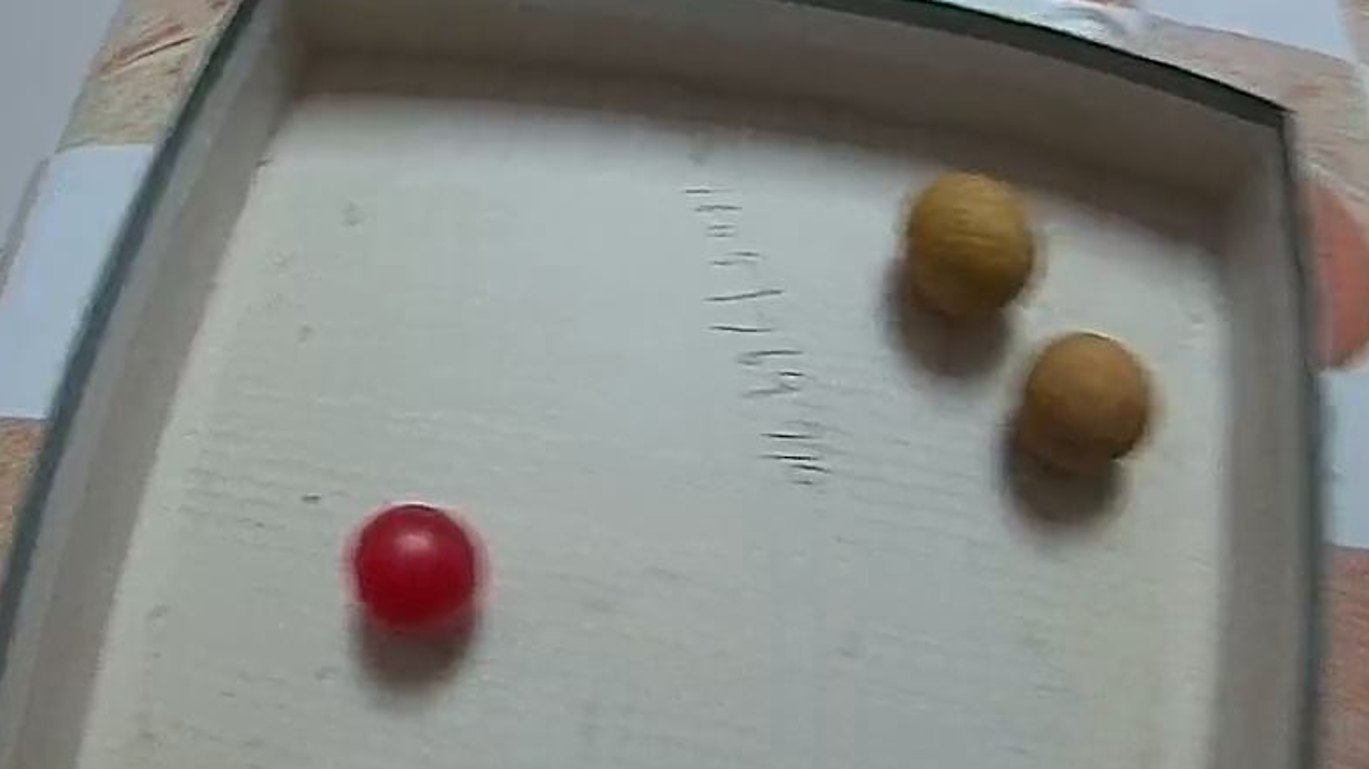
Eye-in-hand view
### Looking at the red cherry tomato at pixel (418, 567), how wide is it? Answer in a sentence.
The real-world width of the red cherry tomato at pixel (418, 567) is close to 21 mm.

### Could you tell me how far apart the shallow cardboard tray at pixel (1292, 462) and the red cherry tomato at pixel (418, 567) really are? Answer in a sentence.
The direct distance between the shallow cardboard tray at pixel (1292, 462) and the red cherry tomato at pixel (418, 567) works out to 147 mm.

